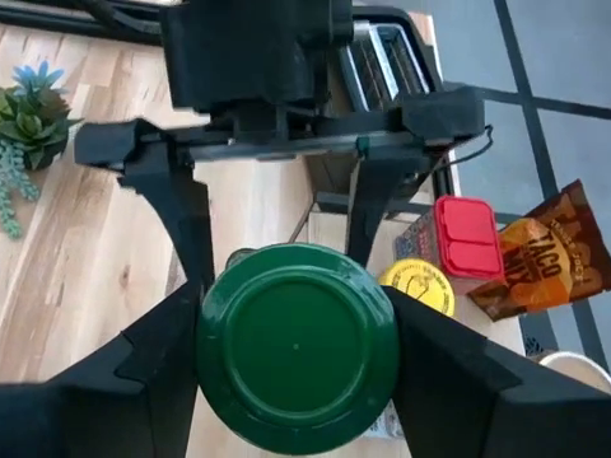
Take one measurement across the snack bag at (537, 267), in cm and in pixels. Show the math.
Physical span ≈ 7.1 cm
Opposite edges: (517, 221), (553, 305)
Apparent span = √((553 - 517)² + (305 - 221)²) = 91 px
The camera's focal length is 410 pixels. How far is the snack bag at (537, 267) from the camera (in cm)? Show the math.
Depth = focal length × physical span / apparent span = 410 × 7.1 / 91 = 32.0 cm
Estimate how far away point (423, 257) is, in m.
0.336
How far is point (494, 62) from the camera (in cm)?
188.2
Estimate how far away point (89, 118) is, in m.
0.583
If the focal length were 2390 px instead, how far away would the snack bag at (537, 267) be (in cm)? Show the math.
Depth = focal length × physical span / apparent span = 2390 × 7.1 / 91 = 186.5 cm
